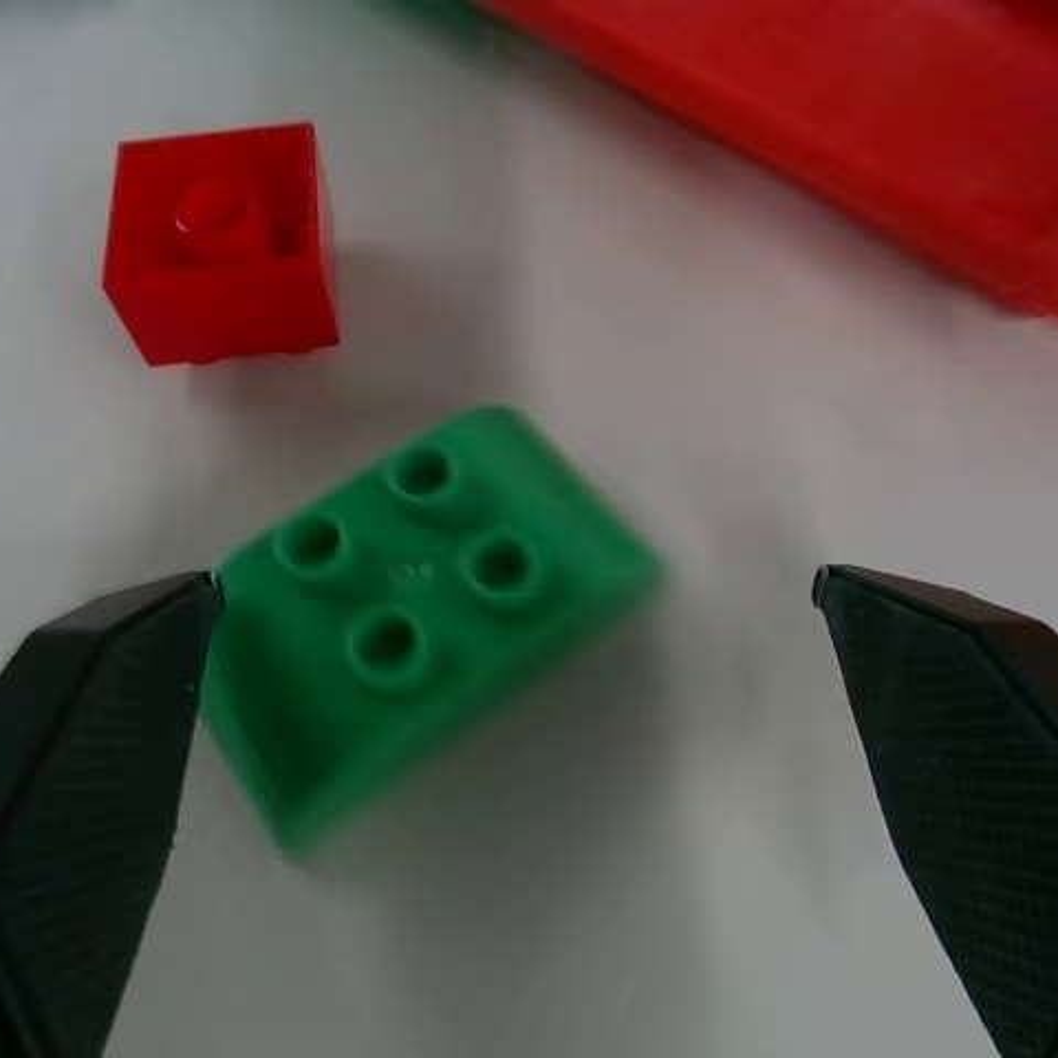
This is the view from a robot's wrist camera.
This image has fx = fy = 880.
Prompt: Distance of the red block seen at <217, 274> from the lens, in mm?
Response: 129

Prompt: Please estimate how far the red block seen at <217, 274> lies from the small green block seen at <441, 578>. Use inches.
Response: 2.3

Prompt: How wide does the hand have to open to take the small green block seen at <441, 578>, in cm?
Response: 3.5

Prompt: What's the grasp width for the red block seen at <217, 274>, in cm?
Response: 3.4

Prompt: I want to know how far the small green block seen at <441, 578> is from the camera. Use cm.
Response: 10.9

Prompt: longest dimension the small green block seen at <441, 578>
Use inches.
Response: 2.4

